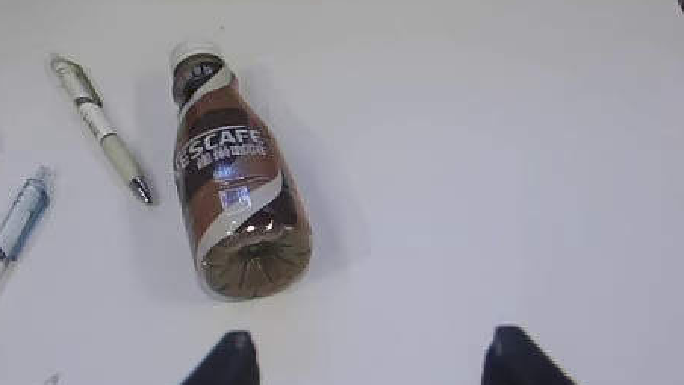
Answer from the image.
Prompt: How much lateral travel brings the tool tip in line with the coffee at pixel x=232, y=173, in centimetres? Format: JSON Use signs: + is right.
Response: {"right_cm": -6.1}

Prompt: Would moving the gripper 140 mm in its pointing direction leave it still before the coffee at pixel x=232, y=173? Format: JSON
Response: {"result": true}

